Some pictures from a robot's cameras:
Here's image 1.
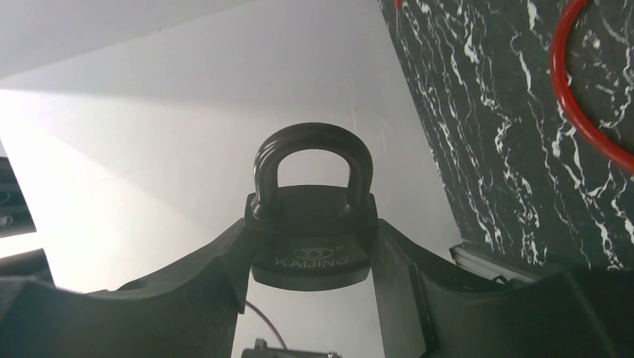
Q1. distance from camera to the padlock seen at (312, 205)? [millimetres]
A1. Close to 137 millimeters.

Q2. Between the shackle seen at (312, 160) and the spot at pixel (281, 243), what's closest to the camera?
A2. The spot at pixel (281, 243), by the look of it.

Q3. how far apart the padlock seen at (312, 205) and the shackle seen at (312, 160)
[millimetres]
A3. 675 millimeters

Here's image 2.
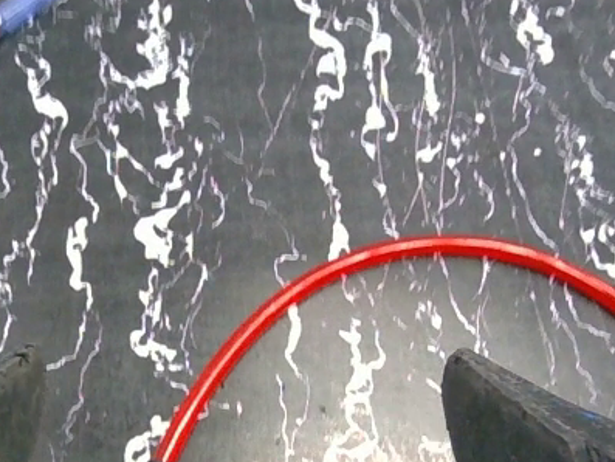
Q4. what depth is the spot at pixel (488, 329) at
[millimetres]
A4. Somewhere near 440 millimeters.

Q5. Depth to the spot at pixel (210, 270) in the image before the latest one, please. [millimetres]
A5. Roughly 87 millimeters.

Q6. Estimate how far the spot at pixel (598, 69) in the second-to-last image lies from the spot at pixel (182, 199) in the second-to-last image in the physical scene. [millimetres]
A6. 774 millimeters or so.

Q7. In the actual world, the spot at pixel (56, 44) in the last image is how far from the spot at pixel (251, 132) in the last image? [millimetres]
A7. Looks like 178 millimeters.

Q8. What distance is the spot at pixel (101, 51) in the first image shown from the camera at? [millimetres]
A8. 762 millimeters, roughly.

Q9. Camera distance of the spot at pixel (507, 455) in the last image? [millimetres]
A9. About 114 millimeters from the camera.

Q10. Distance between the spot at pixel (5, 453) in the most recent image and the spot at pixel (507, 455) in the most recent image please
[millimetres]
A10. The distance is about 91 millimeters.

